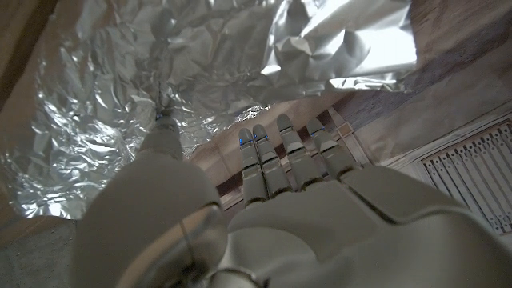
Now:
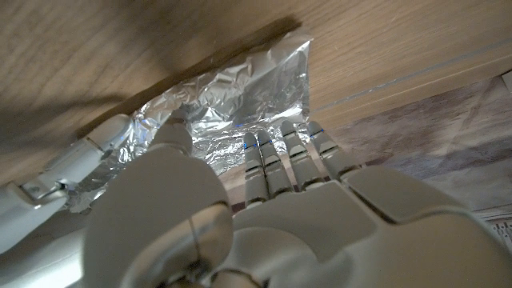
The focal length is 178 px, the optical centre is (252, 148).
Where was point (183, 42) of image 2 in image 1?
out of view
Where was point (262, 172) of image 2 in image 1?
moved
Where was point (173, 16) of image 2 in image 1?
out of view
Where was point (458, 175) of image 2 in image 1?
[437, 89]
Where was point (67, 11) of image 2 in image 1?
out of view
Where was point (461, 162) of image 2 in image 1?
[438, 72]
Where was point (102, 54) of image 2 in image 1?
out of view
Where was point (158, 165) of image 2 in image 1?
moved
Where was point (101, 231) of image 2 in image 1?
on the gripper
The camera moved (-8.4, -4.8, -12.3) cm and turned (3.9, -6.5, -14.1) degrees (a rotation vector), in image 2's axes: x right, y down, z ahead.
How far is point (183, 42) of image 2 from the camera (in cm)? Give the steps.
Same point in image 1: out of view, so can't triangulate
Estimated depth ≈ 12.2 cm
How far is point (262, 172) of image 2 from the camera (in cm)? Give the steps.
Same point in image 1: it moved, so can't triangulate
Estimated depth ≈ 12.3 cm
